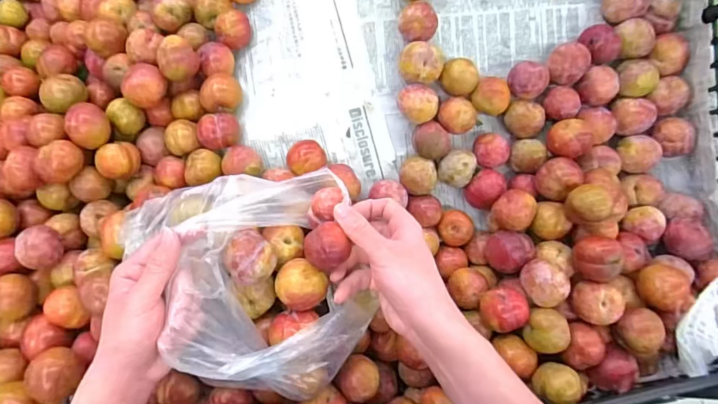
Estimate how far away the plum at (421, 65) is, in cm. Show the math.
Opposite edges: (398, 62), (444, 62)
Real span ≈ 5.1 cm
Apparent span = 444 - 398 = 46 px
Focal length ≈ 460 px
Distance from the camera = focal length × real span / apparent span = 460 × 5.1 / 46 = 51.0 cm
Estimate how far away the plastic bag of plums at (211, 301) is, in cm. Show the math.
Opposite edges: (123, 228), (377, 306)
Real span ≈ 23.5 cm
Apparent span = √((377 - 123)² + (306 - 228)²) = 266 px
Distance from the camera = focal length × real span / apparent span = 460 × 23.5 / 266 = 40.6 cm
